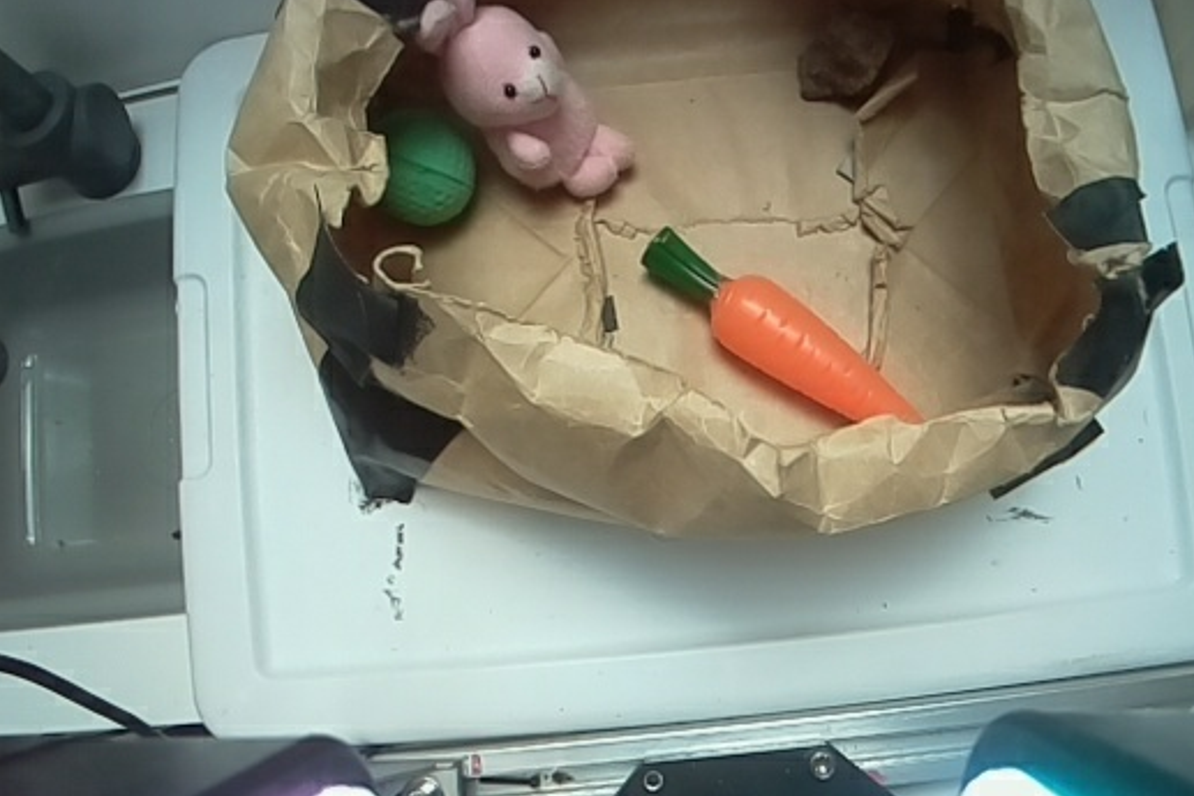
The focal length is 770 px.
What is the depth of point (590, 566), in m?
0.28
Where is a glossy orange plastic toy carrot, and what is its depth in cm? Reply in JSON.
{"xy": [763, 324], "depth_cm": 27.1}
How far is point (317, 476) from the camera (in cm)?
28.8
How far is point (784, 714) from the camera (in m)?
0.28
